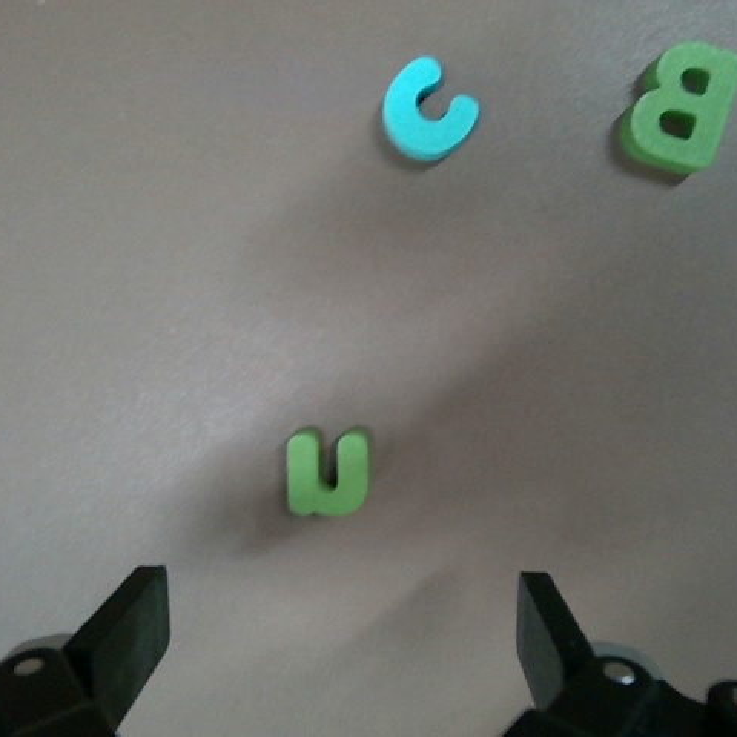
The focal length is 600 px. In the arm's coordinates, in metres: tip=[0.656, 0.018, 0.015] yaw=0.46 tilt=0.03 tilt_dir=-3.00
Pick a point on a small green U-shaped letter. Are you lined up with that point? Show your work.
Small green U-shaped letter: at (330, 501)
Where the gripper would land: (349, 572)
Offset right in the image ≈ -0.005 m
Offset up in the image ≈ 0.025 m
Image right, in the arm's axes = (cos(yaw), sin(yaw)) = (cos(0.46), sin(0.46)) = (0.896, 0.444)
Image up, in the arm's axes = (-sin(yaw), cos(yaw)) = (-0.444, 0.896)
Move = offset right × image right + offset up × image up = -0.005 × (0.896, 0.444) + 0.025 × (-0.444, 0.896) = (-0.016, 0.020) m
Target = tip + move = (0.656, 0.018) + (-0.016, 0.020) = (0.640, 0.038) m
Length of the move = √((-0.016)² + 0.020²) = 0.026 m
Lined up (within 0.02 m)? 0.026 ≥ 0.02, so no
